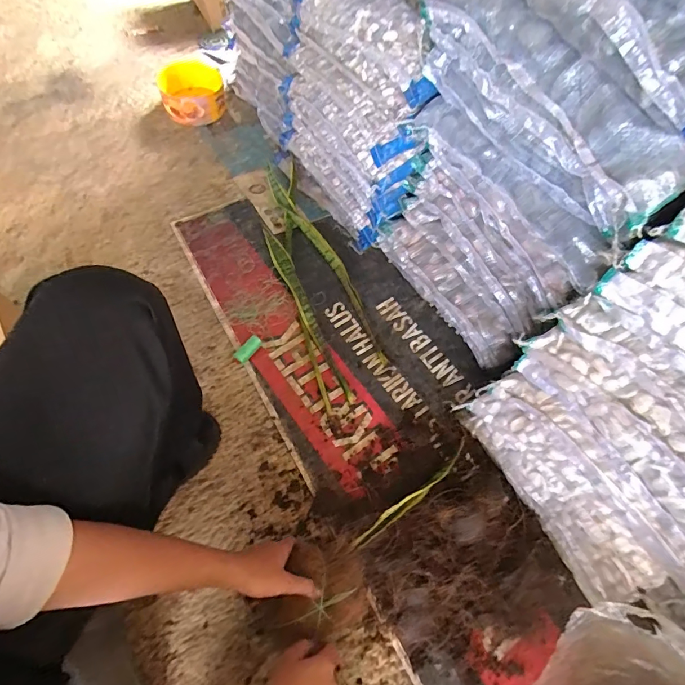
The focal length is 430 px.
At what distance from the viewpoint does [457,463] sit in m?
0.681

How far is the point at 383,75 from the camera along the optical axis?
59.3 centimetres

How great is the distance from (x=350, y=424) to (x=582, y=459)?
330 mm

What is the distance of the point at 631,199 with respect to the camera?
0.376m

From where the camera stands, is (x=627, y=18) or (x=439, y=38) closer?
(x=627, y=18)

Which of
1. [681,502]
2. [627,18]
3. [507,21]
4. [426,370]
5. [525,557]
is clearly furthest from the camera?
[426,370]

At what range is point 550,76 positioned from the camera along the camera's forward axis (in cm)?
39.7

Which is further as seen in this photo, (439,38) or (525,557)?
(525,557)

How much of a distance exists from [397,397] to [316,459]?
0.171 metres

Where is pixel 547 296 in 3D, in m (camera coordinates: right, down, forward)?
(0.283, -0.064, 0.589)

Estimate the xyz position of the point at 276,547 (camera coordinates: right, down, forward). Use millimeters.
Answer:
(-79, 248, 517)

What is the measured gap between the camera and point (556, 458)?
0.572m

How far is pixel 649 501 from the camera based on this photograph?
490 mm

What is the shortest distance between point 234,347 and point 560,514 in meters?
0.563

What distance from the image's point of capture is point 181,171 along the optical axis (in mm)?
913

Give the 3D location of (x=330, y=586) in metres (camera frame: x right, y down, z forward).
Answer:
(-0.014, 0.302, 0.530)

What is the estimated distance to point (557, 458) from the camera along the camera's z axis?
57.2cm

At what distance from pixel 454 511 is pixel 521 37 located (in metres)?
0.554

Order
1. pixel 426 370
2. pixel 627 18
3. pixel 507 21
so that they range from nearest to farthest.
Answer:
1. pixel 627 18
2. pixel 507 21
3. pixel 426 370

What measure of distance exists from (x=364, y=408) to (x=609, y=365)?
1.170ft

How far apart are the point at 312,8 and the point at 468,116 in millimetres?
331

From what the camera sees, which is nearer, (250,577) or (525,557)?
(250,577)

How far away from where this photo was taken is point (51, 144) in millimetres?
917
